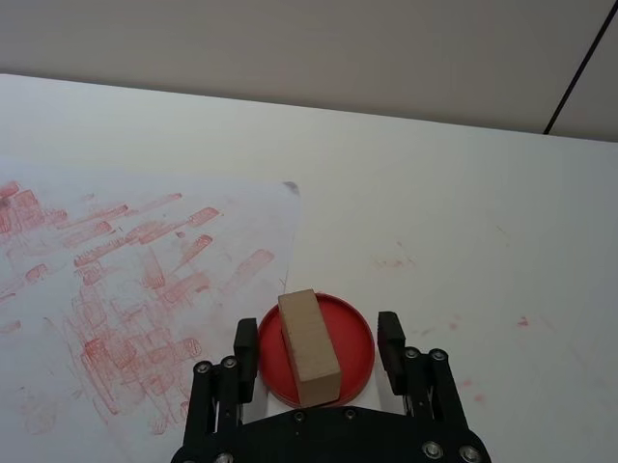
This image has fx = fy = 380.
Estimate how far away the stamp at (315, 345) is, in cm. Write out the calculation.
True size ≈ 2.0 cm
Opposite edges: (288, 352), (331, 342)
Size in pixels = √((331 - 288)² + (352 - 342)²) = 44 px
Depth = focal length × true size / size in pixels = 380 × 2.0 / 44 = 17.3 cm
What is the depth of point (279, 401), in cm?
18.3
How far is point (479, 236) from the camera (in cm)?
27.6
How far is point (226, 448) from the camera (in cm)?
10.2
